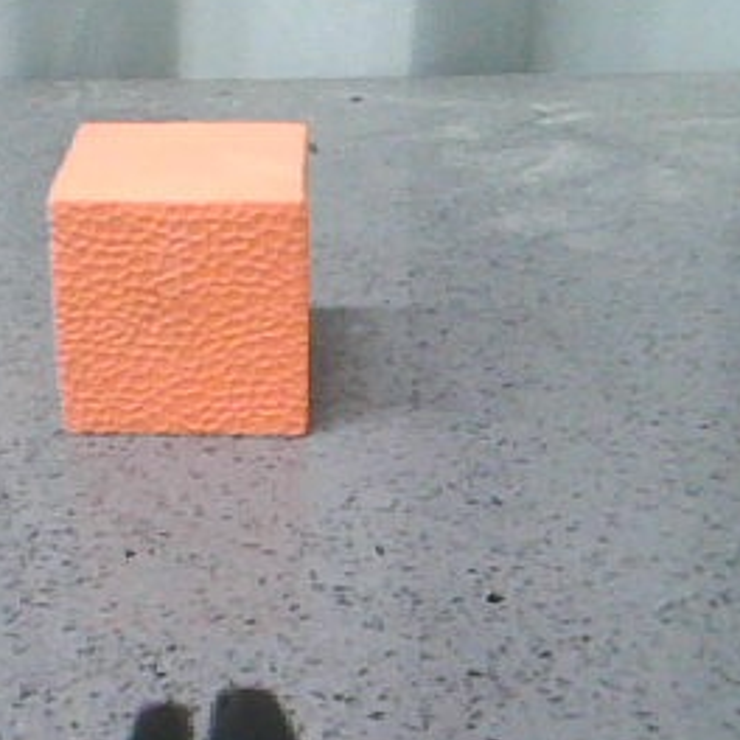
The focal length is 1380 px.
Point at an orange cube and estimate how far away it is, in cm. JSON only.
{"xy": [186, 281], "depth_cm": 31.5}
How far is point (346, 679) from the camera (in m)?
0.251
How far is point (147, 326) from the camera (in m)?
0.321
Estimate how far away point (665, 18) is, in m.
0.640
